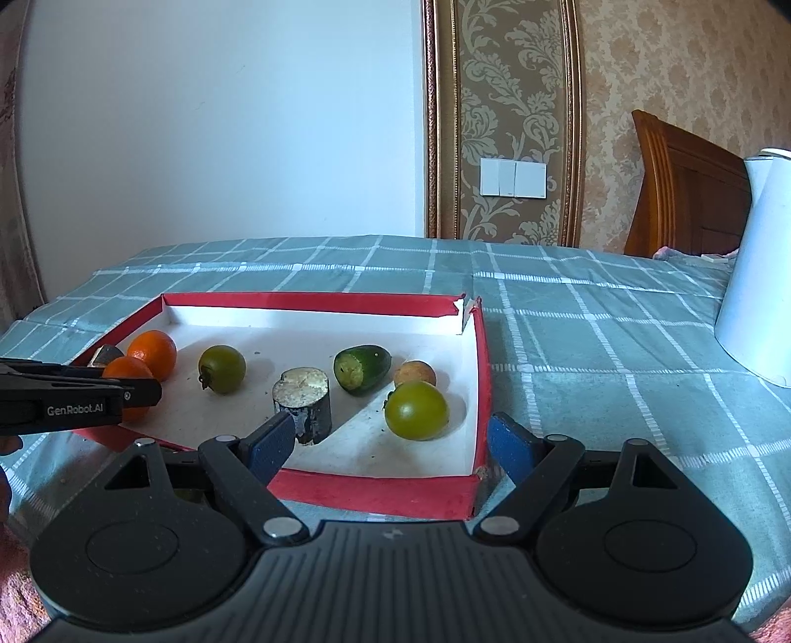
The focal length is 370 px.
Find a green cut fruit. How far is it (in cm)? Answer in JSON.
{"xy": [361, 369], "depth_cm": 23.6}
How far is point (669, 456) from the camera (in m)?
0.175
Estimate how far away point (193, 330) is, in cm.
33.3
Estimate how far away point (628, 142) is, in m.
0.810
